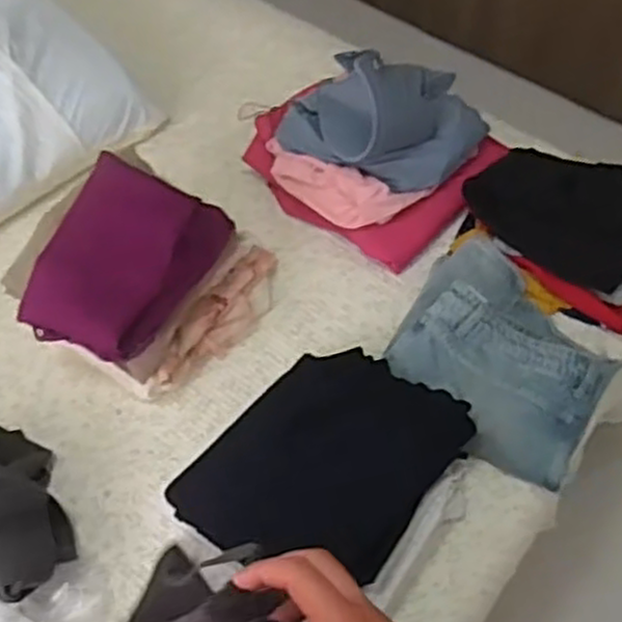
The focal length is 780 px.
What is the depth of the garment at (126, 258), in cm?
96.4
